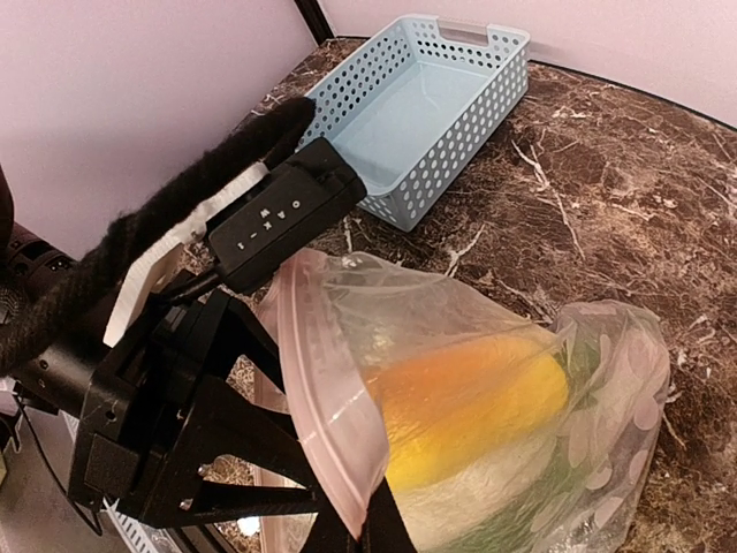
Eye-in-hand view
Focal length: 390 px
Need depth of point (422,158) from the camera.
0.35 m
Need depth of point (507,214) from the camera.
0.38 m
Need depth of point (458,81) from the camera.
0.49 m
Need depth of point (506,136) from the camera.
0.43 m
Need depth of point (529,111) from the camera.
0.43 m
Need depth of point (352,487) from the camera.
0.08 m
